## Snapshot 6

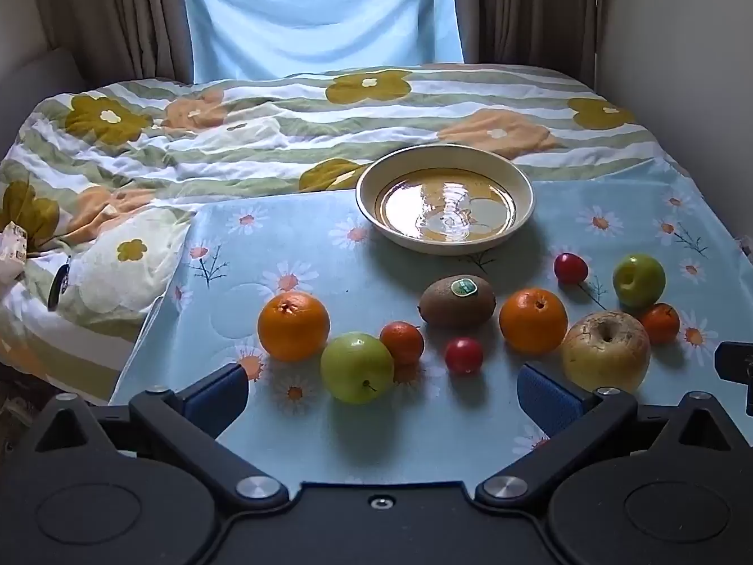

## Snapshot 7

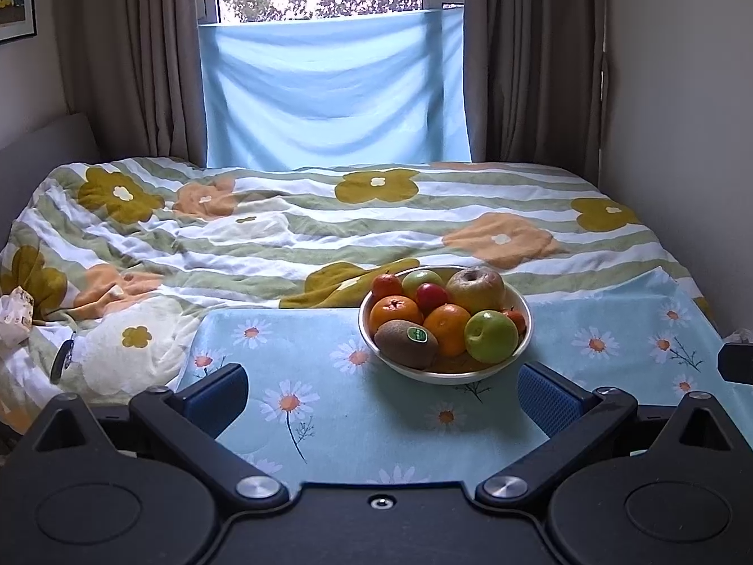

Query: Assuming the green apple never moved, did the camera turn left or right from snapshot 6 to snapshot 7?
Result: left
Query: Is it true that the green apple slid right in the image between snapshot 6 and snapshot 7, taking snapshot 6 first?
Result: yes
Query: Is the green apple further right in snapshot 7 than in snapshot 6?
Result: yes
